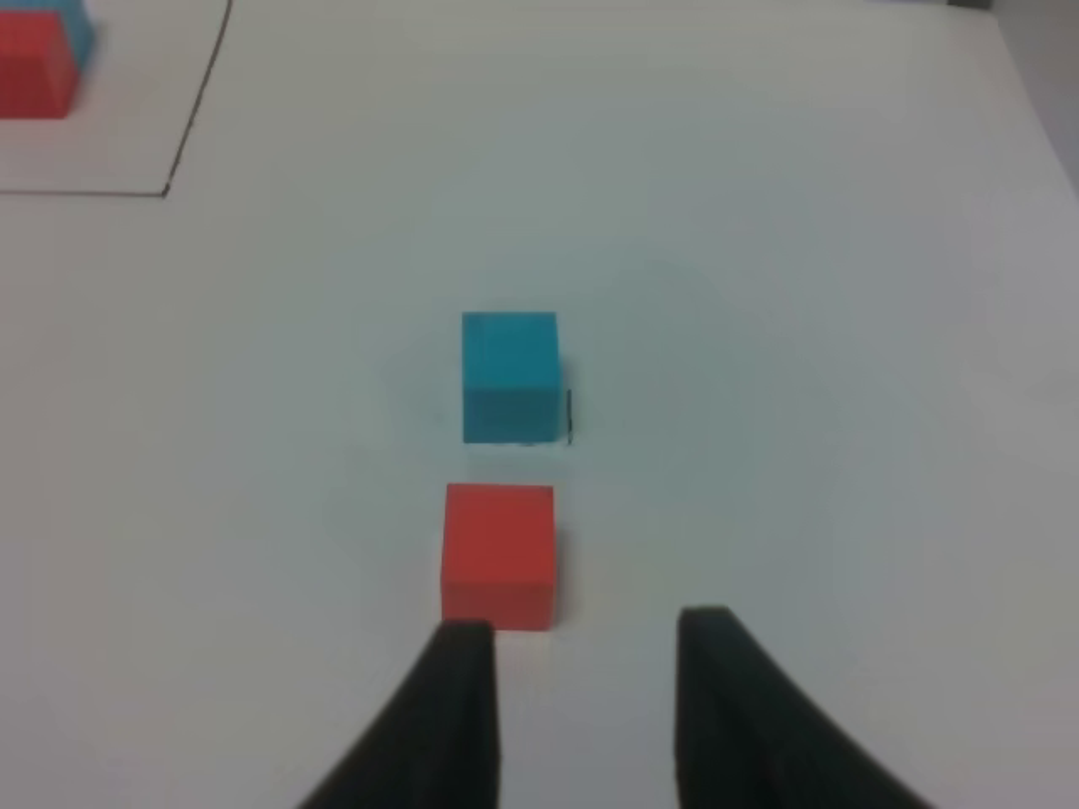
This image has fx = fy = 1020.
Q: If a gradient fades the image to black at its bottom edge, which of the red cube @ (x=499, y=551) or the blue cube @ (x=508, y=375) would be dimmed more? Answer in JSON.
A: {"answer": "the red cube"}
Q: Cropping away the upper part of the picture bit by bit, which of the blue cube @ (x=508, y=375) or the red cube @ (x=499, y=551) is the last to remain? Answer in JSON.
A: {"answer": "the red cube"}
